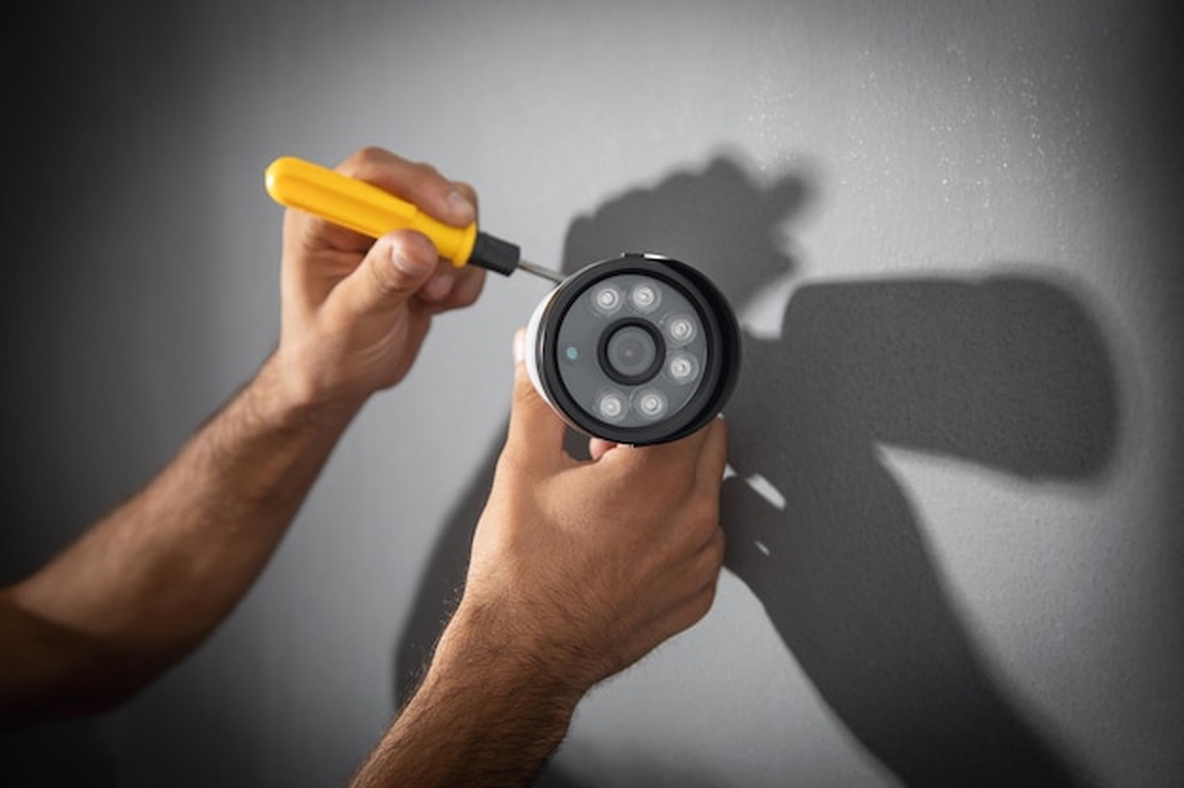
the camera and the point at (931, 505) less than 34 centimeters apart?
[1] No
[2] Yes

[1]

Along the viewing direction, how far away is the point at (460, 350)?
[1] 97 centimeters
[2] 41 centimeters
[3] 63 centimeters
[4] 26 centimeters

[3]

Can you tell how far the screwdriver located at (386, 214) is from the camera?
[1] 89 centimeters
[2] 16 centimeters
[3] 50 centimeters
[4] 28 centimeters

[3]

